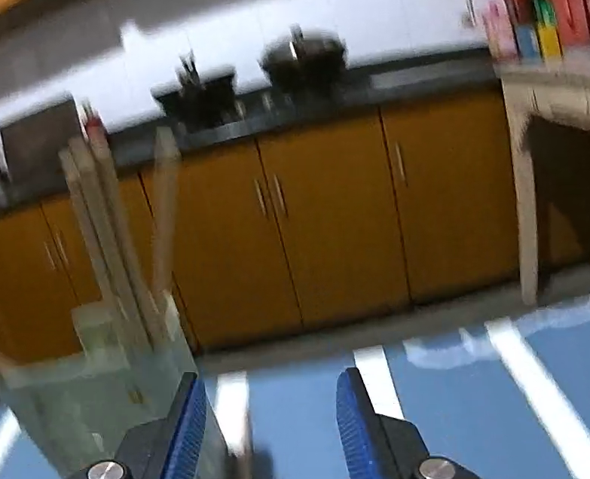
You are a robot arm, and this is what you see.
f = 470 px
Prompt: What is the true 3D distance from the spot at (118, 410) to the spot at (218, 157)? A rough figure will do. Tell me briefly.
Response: roughly 1.2 m

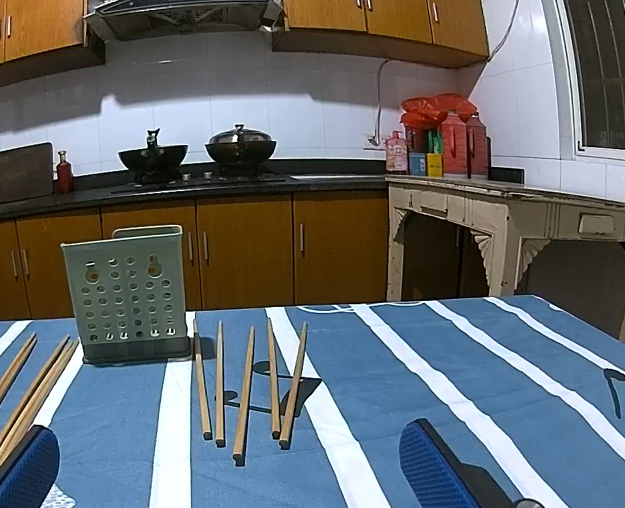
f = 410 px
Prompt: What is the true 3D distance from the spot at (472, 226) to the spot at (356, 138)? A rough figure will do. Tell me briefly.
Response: roughly 1.3 m

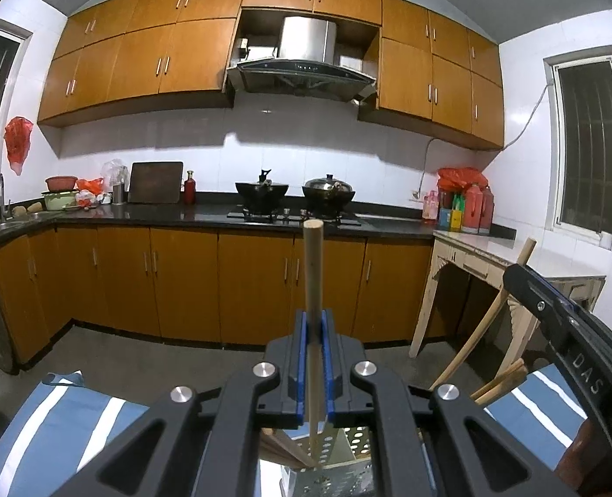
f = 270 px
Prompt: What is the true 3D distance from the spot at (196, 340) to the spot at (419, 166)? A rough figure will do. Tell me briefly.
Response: roughly 2.0 m

